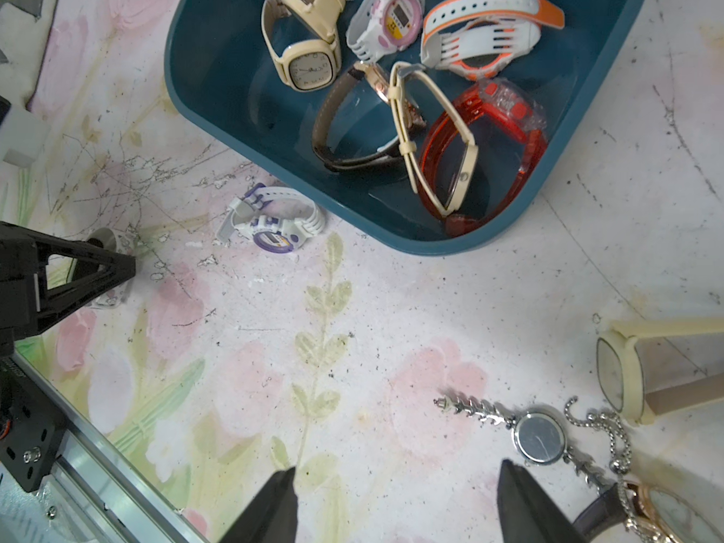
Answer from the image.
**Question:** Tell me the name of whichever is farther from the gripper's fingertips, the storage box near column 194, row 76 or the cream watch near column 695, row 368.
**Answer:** the storage box

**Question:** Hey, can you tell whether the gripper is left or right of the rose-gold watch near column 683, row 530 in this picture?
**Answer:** left

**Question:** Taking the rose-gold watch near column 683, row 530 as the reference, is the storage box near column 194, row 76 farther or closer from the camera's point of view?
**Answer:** farther

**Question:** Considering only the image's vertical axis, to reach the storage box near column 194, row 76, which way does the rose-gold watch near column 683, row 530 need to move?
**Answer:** up

